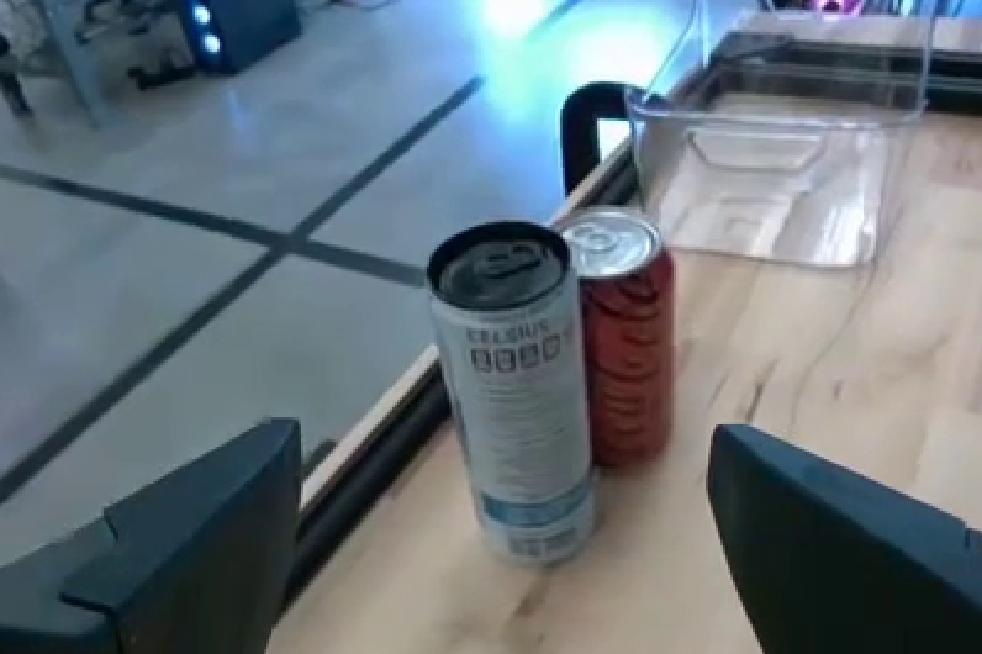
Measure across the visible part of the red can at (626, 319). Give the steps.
Actual size ≈ 13.0 cm
Edges: (608, 205), (649, 461)
Size in pixels = √((649 − 608)² + (461 − 205)²) = 259 px
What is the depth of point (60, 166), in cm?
286.9
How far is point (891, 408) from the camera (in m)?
0.409
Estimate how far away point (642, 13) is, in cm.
306.0
